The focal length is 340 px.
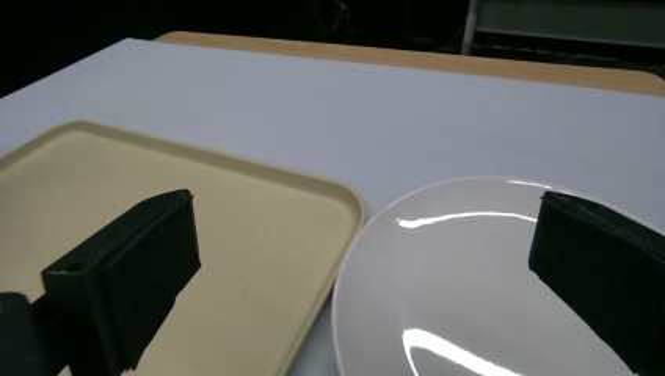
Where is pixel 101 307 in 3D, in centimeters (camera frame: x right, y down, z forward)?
(-3.9, 2.0, 5.7)

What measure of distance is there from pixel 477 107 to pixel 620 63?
150.3cm

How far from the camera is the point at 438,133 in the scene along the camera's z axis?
31.7cm

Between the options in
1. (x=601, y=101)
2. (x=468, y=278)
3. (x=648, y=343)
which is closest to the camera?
(x=648, y=343)

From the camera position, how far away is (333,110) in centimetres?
36.4

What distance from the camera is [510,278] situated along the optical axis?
0.655 ft

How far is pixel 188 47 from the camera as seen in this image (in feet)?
1.809

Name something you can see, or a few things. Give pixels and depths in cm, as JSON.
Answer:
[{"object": "plate", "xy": [471, 274], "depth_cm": 20.4}]

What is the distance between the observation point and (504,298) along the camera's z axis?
191 millimetres

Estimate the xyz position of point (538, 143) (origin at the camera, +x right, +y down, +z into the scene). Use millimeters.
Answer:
(178, -38, 292)

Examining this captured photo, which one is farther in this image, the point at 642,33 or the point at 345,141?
the point at 642,33

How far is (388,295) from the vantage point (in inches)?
7.75

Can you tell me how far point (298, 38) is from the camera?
1559mm

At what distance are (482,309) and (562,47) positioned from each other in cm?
166.0

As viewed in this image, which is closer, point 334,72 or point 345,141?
point 345,141

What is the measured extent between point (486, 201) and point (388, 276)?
0.090 m

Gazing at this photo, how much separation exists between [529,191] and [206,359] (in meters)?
0.228

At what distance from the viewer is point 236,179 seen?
0.963 feet
